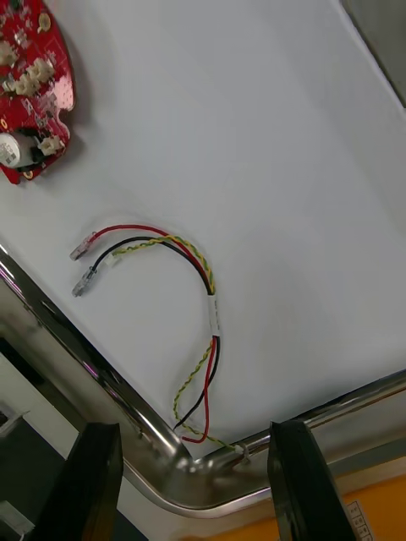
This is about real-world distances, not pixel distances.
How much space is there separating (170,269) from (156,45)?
10.8 centimetres

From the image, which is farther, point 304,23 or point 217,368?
point 217,368

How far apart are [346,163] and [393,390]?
0.412 feet

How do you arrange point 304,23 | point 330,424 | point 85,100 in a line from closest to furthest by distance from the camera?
point 304,23 < point 85,100 < point 330,424

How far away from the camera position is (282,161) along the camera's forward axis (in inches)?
6.16

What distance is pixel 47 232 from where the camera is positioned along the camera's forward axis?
0.194 m

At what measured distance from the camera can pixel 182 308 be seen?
0.637 ft

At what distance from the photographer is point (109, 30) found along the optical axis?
15.0 cm

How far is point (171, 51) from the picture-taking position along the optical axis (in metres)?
0.149

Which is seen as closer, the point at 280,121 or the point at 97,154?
the point at 280,121

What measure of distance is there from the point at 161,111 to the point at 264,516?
284mm

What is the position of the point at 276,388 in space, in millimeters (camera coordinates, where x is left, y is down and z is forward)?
(-49, 72, 202)

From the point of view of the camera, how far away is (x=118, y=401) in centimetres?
21.9

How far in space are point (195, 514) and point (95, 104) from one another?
24.9 cm

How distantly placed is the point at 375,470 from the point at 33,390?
0.799 ft

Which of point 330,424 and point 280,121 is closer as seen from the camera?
point 280,121

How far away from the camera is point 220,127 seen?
0.512 ft

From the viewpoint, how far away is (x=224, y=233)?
6.84 inches

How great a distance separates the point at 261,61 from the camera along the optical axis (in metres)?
0.144

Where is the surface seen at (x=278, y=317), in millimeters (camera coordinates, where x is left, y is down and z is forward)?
(-46, 26, 185)

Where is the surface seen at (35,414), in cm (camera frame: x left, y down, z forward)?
(12.4, 11.2, 25.6)

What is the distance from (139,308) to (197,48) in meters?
0.137

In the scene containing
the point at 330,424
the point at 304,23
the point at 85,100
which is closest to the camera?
the point at 304,23
